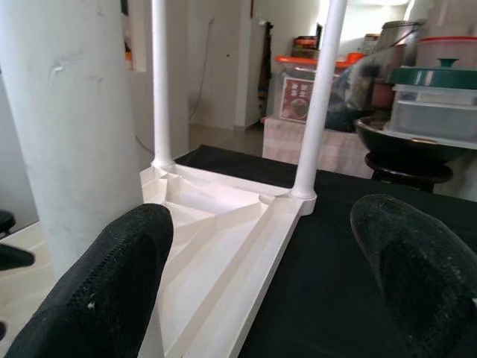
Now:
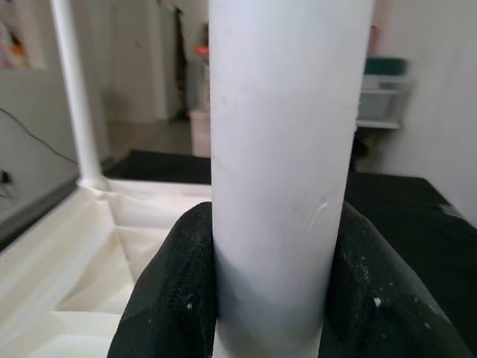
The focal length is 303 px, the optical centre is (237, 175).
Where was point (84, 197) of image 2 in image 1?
[153, 175]
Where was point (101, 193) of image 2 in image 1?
[165, 173]
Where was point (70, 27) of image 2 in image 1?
[158, 27]
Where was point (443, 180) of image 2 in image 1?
out of view
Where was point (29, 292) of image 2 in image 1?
hidden
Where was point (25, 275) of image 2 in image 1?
hidden
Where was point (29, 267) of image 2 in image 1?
hidden
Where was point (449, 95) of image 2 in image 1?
out of view
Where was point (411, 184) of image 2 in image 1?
out of view
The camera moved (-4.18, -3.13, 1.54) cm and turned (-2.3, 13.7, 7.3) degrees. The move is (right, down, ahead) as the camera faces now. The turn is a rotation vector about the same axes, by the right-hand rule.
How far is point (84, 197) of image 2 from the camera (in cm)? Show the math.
Match in image 1: (153, 175)
Lens distortion: small
Corrected for the turn = (153, 175) rotated by (2.3, -13.7, -7.3) degrees = (68, 179)
Disparity in y = 179 − 197 = -18 px
Pixels from centre = 179 − 175 = 4 px
Depth = (focal length × move down − pixels from centre × move ahead) ÷ disparity = (303 × (-3.13) − 4 × 1.54) ÷ (-18) = (-948.39 − 6.16) ÷ (-18) = -954.55 ÷ (-18) = 53.0 cm
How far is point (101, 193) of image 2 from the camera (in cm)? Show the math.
Match in image 1: (165, 173)
Lens distortion: small
Corrected for the turn = (165, 173) rotated by (2.3, -13.7, -7.3) degrees = (82, 175)
Disparity in x = 82 − 101 = -19 px
Pixels from centre = 82 − 237 = -155 px
Depth = (focal length × move right − pixels from centre × move ahead) ÷ disparity = (303 × (-4.18) − (-155) × 1.54) ÷ (-19) = (-1266.54 − (-238.7)) ÷ (-19) = -1027.84 ÷ (-19) = 54.1 cm
